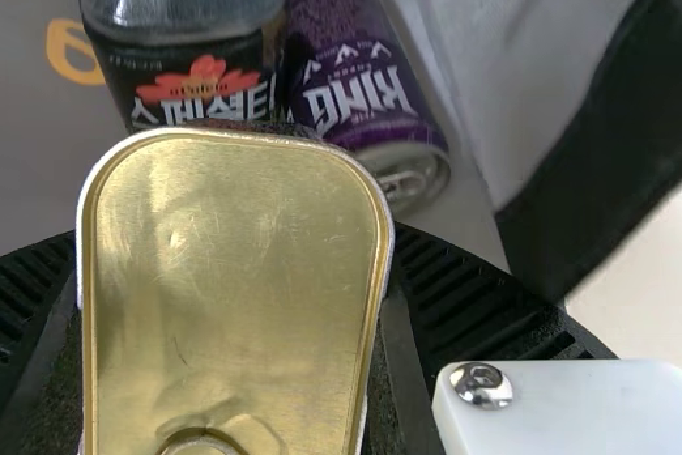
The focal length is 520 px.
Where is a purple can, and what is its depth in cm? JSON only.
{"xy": [357, 58], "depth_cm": 19.2}
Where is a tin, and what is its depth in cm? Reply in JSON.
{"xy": [233, 305], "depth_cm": 9.7}
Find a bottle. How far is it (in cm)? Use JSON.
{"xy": [180, 5], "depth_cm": 15.5}
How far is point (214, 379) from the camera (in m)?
0.099
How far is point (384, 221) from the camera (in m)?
0.094
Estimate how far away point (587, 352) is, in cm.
7.5
